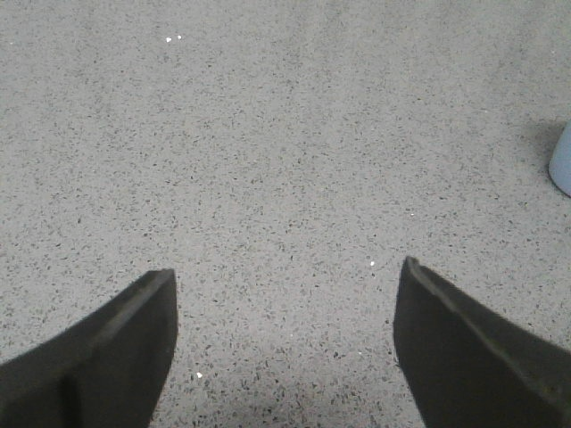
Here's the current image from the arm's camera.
> How far does the spot at [428, 352] lie from the point of view of this shot? Report lengths in centimeters. A rough figure will do. Return JSON.
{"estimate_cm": 10}
> The spot at [448, 290] or the spot at [147, 109], farther from camera? Return JSON.
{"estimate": "spot at [147, 109]"}
> What's the length of the vector from the spot at [119, 123] to the spot at [76, 363]? Report lengths in centimeters. A rough figure will do. Return JSON.
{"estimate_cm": 33}
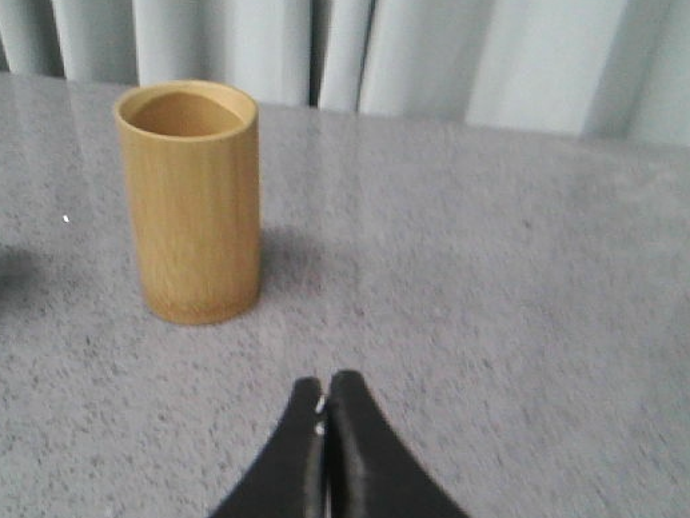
> How far does the spot at [674, 266] lie from the point of view of this shot? Report lengths in centimeters. A rough figure will do. Return JSON.
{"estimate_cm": 51}
> The spot at [357, 454] or the spot at [239, 60], farther from camera? Return JSON.
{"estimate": "spot at [239, 60]"}
> What's the length of the vector from the spot at [357, 454] to the spot at [239, 60]? Report lengths in centimeters. A rough figure will do. Return JSON.
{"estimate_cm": 67}
